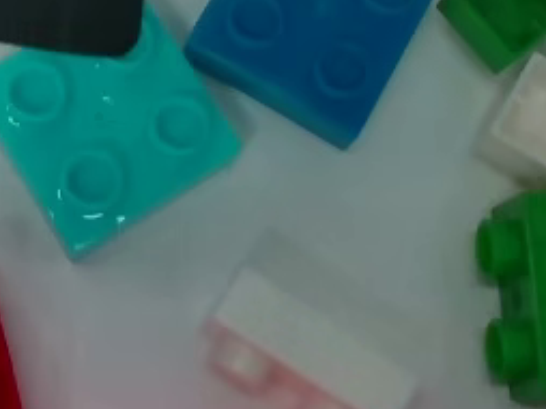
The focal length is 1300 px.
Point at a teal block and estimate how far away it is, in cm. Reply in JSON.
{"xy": [104, 140], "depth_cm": 19.9}
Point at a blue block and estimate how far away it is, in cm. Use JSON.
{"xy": [314, 16], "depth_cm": 20.6}
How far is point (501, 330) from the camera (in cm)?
20.0
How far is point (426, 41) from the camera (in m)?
0.217
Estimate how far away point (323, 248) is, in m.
0.207
